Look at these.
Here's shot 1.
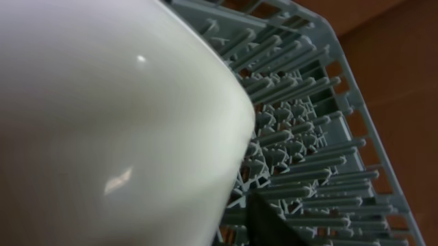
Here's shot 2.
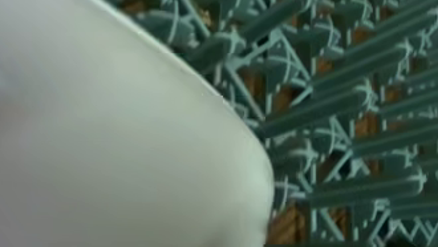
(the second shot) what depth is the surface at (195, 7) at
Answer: 24.6 centimetres
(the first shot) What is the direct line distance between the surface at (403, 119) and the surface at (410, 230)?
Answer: 25.4 centimetres
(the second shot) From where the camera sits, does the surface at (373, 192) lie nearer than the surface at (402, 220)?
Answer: Yes
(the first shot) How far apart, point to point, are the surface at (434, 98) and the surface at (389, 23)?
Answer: 19.7 centimetres
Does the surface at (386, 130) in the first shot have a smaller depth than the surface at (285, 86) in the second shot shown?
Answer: No
